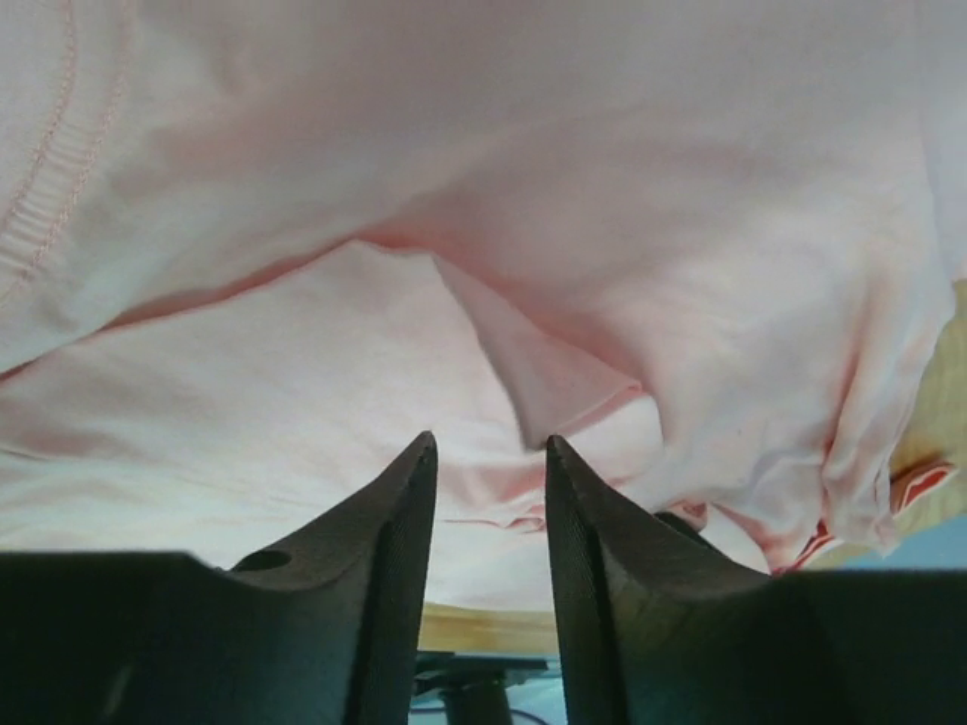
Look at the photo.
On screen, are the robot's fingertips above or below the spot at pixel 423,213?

In the image, the robot's fingertips are below the spot at pixel 423,213.

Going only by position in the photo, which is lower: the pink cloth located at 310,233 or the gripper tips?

In the photo, the gripper tips appear lower than the pink cloth located at 310,233.

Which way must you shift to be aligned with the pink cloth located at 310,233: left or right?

From what I can see, left.

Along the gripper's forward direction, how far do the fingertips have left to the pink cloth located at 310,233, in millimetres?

I'd say 37 mm.

